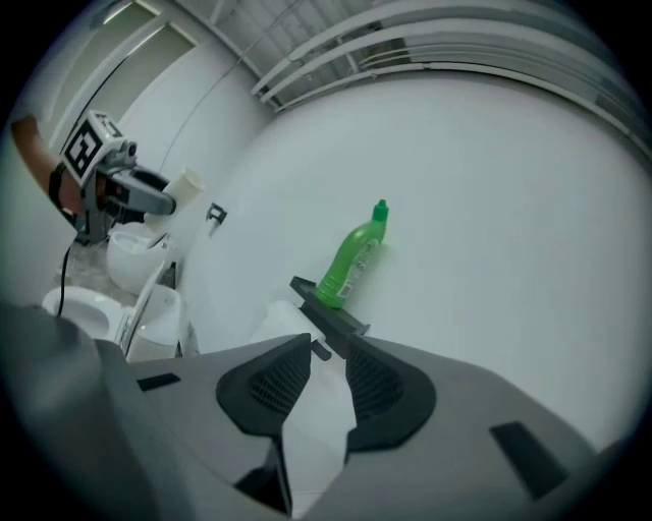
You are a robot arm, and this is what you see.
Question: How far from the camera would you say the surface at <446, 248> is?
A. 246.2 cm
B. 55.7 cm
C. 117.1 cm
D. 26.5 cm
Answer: D.

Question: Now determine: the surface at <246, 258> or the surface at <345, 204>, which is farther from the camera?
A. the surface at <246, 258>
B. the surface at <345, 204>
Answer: A.

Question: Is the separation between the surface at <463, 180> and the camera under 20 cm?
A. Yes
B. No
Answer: B.

